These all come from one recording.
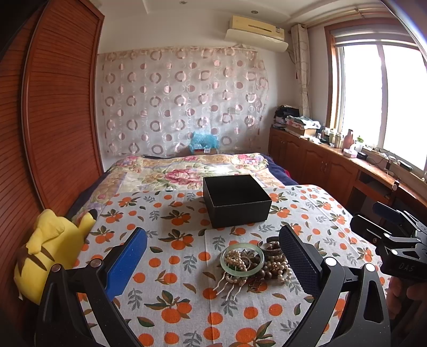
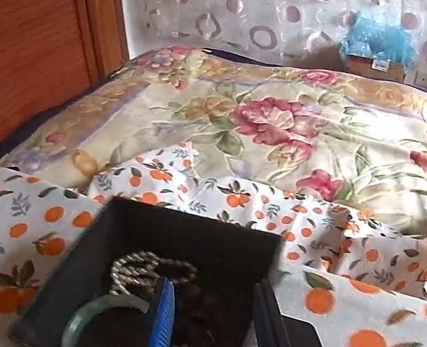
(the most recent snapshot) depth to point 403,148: 3 ft
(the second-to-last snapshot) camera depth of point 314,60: 5 ft
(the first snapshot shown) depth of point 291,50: 5 ft
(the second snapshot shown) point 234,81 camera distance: 4 ft
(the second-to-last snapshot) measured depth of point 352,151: 3 ft
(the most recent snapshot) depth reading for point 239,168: 3 ft
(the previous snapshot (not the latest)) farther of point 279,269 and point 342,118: Point 342,118
